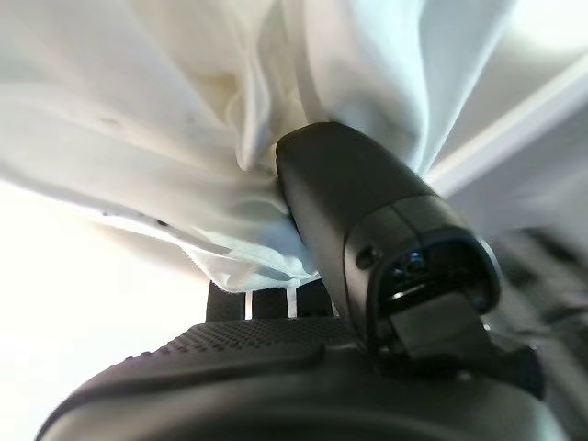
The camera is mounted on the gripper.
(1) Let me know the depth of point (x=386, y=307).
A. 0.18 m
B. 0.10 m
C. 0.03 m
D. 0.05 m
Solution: D. 0.05 m
